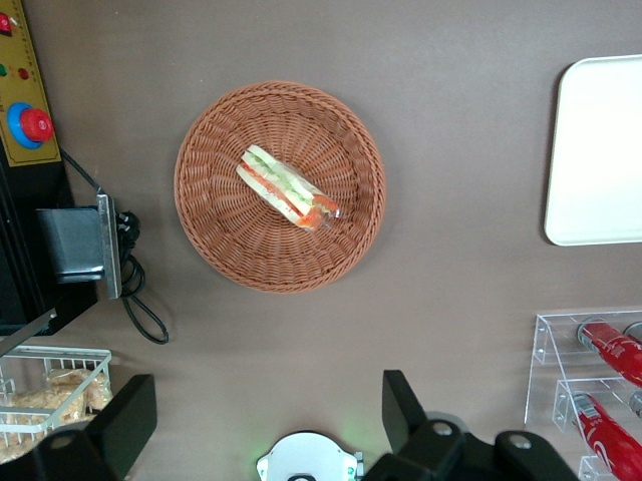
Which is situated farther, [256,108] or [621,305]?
[621,305]

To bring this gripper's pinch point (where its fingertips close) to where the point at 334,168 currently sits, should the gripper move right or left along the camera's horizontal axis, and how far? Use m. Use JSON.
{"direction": "right", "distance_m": 0.028}

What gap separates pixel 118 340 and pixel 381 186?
515 millimetres

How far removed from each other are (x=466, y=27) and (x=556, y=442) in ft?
2.374

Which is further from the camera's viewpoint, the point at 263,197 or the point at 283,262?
the point at 283,262

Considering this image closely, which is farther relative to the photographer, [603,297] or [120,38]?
[603,297]

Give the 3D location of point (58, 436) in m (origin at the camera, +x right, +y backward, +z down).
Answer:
(-0.068, -0.100, 0.049)

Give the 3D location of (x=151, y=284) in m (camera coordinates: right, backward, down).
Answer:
(-0.282, -0.637, 0.063)

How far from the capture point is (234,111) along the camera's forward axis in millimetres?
526

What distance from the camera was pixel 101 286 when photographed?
2.094 ft

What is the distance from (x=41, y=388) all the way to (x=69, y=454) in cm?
77.5

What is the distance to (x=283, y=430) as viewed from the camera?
2.347 feet

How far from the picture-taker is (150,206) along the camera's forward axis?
59.9 centimetres

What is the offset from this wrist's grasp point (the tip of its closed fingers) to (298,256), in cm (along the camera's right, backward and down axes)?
(-2.7, -43.8, -3.6)

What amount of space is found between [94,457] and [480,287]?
2.037 feet

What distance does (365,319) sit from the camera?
2.126 ft

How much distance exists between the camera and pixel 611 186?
0.575 meters

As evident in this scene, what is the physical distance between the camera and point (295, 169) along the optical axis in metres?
0.549

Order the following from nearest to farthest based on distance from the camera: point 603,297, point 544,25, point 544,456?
1. point 544,456
2. point 544,25
3. point 603,297

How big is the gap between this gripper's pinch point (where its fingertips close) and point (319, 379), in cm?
55.1

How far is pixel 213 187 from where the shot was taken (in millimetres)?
581

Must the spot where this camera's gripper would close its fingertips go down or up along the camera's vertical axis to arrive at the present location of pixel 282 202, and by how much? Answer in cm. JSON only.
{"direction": "up", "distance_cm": 10.6}

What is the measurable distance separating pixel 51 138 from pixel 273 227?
0.339 m

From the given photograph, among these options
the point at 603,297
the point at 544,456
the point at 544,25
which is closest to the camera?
the point at 544,456

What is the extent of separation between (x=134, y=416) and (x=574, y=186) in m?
0.640

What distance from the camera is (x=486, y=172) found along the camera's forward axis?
0.575m

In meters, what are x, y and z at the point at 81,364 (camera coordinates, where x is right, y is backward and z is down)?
(-0.420, -0.670, 0.206)
